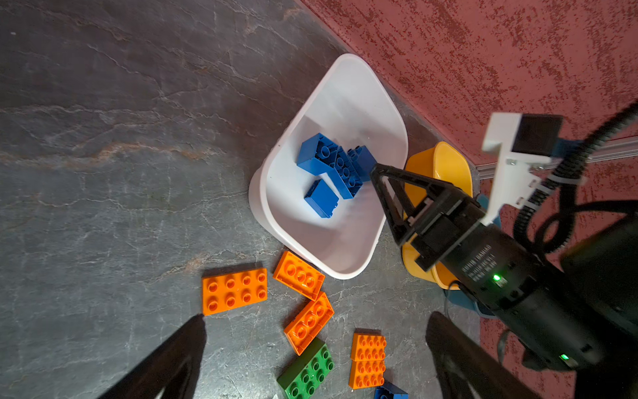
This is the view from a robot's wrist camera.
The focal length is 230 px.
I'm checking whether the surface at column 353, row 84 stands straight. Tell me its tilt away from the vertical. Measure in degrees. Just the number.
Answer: 8
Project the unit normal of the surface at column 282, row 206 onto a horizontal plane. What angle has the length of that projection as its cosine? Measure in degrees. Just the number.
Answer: 89
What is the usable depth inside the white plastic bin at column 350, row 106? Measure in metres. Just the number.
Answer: 0.063
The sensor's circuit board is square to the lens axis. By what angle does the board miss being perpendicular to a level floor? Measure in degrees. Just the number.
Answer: 52
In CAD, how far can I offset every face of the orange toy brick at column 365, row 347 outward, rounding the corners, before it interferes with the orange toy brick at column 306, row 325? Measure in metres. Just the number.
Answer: 0.063
